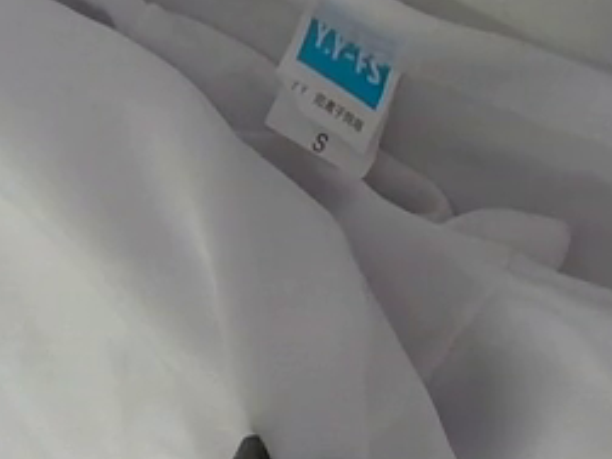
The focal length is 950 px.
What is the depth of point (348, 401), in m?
0.138
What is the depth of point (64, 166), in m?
0.170
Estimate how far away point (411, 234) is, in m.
0.188
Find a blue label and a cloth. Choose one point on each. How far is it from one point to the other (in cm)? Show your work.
Blue label: at (331, 54), depth ~ 18.3 cm
Cloth: at (601, 292), depth ~ 18.1 cm
Difference across the image ~ 6.9 cm
Depth difference = 18.3 - 18.1 = 0.2 cm
Distance = sqrt(difference across the image**2 + depth difference**2) = sqrt(6.9**2 + 0.2**2) = 6.9 cm
